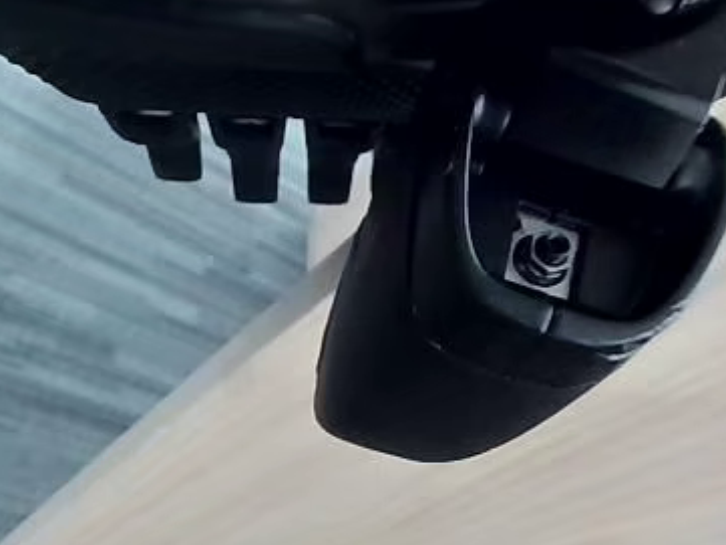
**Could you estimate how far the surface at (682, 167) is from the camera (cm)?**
It's 6.0 cm away.

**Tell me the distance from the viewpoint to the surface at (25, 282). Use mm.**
About 757 mm.

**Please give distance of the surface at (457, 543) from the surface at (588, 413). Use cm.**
It's about 12.0 cm.

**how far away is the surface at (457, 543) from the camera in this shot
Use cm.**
Maybe 28.7 cm.

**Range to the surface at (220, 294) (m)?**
Approximately 0.951 m.

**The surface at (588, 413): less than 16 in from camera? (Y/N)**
Y

